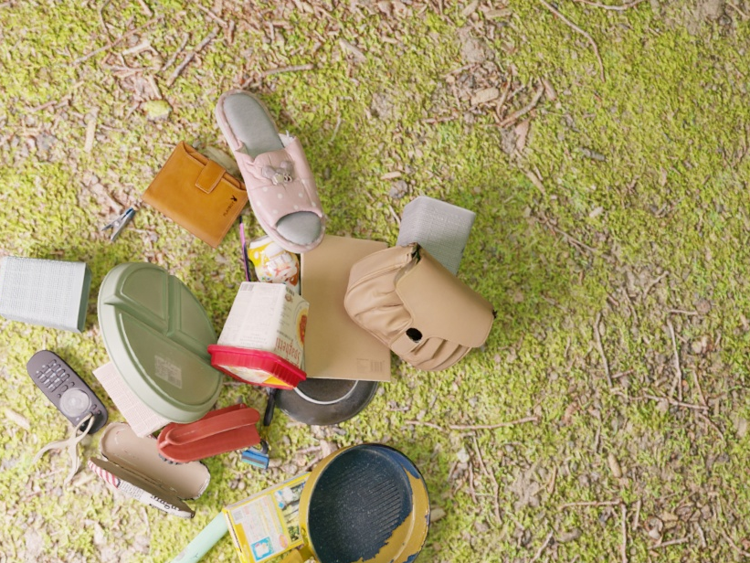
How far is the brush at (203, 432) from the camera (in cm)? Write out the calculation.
Edges: (156, 446), (258, 419)
Actual size parallel to the image plane ≈ 14.3 cm
Size in the image = √((258 - 156)² + (446 - 419)²) = 106 px
Focal length ≈ 840 px
Depth = focal length × actual size / size in the image = 840 × 14.3 / 106 = 113.3 cm
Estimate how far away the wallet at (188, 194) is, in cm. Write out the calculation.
Edges: (161, 169), (236, 219)
Actual size parallel to the image plane ≈ 13.2 cm
Size in the image = √((236 - 161)² + (219 - 169)²) = 90 px
Depth = focal length × actual size / size in the image = 840 × 13.2 / 90 = 123.2 cm
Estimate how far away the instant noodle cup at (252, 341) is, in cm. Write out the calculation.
Edges: (260, 282), (260, 386)
Actual size parallel to the image plane ≈ 14.2 cm
Size in the image = 386 - 282 = 104 px
Depth = focal length × actual size / size in the image = 840 × 14.2 / 104 = 114.7 cm
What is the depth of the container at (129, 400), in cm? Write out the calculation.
Edges: (95, 368), (155, 431)
Actual size parallel to the image plane ≈ 11.7 cm
Size in the image = √((155 - 95)² + (431 - 368)²) = 87 px
Depth = focal length × actual size / size in the image = 840 × 11.7 / 87 = 113.0 cm
